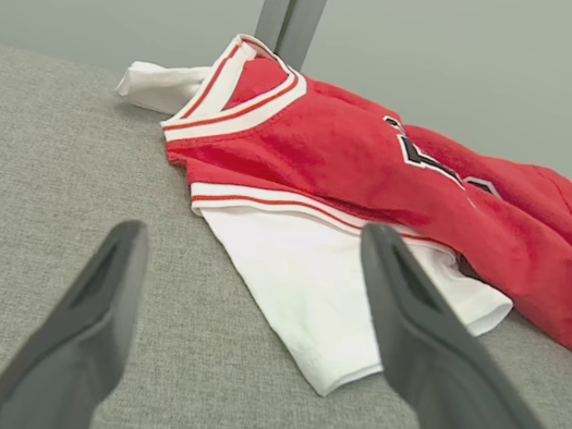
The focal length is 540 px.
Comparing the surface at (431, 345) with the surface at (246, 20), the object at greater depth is the surface at (246, 20).
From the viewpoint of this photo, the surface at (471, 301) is 28.2 centimetres away.
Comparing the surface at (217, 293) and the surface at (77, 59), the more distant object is the surface at (77, 59).
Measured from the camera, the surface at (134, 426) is 18.6 centimetres away.
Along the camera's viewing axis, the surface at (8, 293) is 20.8 centimetres out.
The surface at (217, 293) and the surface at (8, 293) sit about 9.1 centimetres from each other.
